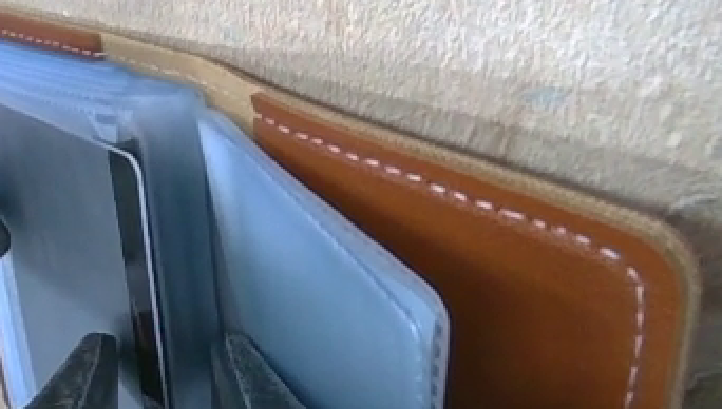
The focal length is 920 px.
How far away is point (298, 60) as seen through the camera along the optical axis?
122mm

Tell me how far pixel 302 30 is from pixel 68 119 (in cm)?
4.2

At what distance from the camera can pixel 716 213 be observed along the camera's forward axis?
3.66 inches

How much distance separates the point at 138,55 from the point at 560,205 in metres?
0.07

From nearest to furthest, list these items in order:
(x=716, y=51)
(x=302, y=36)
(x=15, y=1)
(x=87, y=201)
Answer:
(x=716, y=51), (x=302, y=36), (x=87, y=201), (x=15, y=1)

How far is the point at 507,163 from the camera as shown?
106mm

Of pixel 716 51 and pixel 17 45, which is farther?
pixel 17 45

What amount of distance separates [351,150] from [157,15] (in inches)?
1.69

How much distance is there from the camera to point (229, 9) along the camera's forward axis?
127 mm

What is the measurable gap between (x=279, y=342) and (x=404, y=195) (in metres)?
0.03

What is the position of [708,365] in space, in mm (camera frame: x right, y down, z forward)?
(34, 16, 99)

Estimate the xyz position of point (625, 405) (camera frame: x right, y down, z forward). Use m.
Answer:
(0.026, 0.021, 0.100)

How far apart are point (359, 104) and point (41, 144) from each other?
0.197ft

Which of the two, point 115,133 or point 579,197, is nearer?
point 579,197

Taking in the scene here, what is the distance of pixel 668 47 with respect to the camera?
0.297ft

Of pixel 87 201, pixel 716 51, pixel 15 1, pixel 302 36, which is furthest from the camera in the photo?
pixel 15 1

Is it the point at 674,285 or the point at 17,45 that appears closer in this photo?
the point at 674,285

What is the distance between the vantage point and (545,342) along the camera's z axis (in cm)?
10.4

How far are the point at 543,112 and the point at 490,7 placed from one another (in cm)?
1.2

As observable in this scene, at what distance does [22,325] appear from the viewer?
6.89 inches

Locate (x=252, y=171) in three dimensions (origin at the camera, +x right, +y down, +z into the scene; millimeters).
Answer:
(-15, -4, 124)

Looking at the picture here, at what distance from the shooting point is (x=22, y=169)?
15.3 centimetres

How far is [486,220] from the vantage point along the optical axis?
10.4cm
